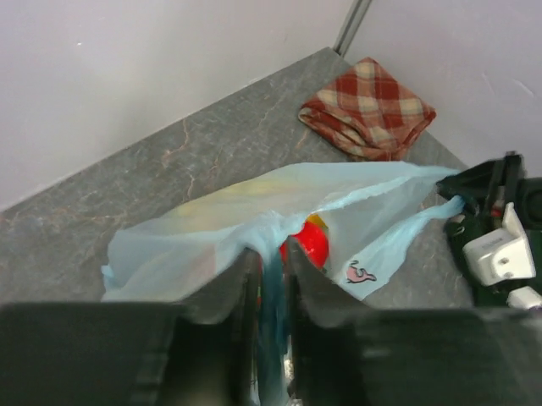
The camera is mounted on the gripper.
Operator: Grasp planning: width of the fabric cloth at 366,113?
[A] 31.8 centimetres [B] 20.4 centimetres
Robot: [B] 20.4 centimetres
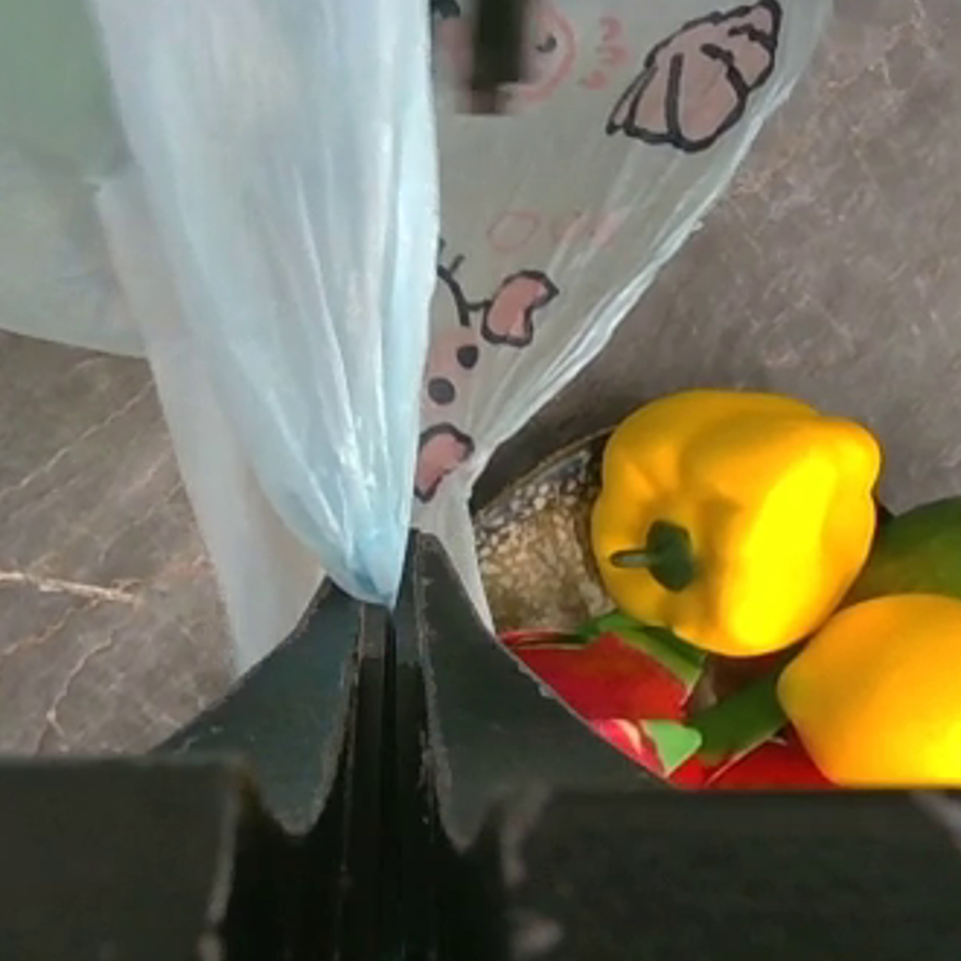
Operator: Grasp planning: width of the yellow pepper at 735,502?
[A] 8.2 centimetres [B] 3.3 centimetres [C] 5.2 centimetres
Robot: [A] 8.2 centimetres
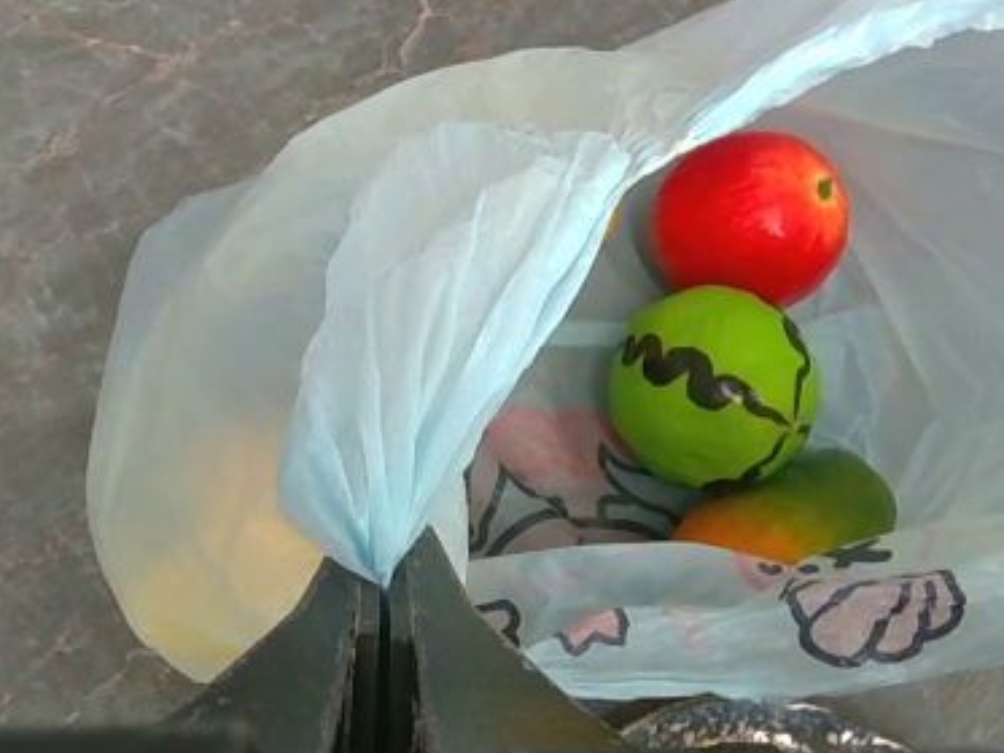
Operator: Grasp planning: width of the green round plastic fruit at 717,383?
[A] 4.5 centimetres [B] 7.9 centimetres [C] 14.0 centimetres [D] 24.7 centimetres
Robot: [B] 7.9 centimetres
